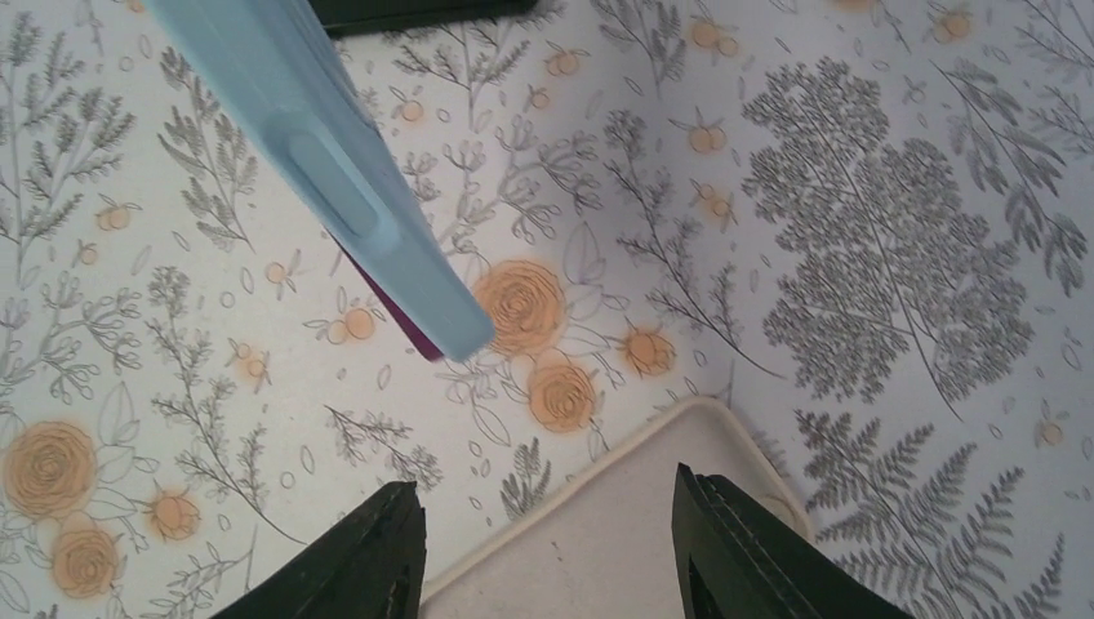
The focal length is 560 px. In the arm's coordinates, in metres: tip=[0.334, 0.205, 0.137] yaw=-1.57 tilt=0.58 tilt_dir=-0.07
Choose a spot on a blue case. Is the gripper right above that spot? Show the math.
Blue case: pixel (256, 45)
Going straight down, the gripper lands at: (551, 441)
Gap right in the image: about -0.040 m
Gap up in the image: about 0.065 m
Image right, in the arm's axes = (cos(yaw), sin(yaw)) = (cos(-1.57), sin(-1.57)) = (0.001, -1.000)
Image up, in the arm's axes = (-sin(yaw), cos(yaw)) = (1.000, 0.001)
Move = gap right * image right + gap up * image up = -0.040 * (0.001, -1.000) + 0.065 * (1.000, 0.001) = (0.065, 0.040) m
Target = tip + move = (0.334, 0.205) + (0.065, 0.040) = (0.399, 0.245) m
Length of the move = sqrt(0.065^2 + 0.040^2) = 0.076 m
Lined up (within 0.02 m)? 0.076 >= 0.02, so no
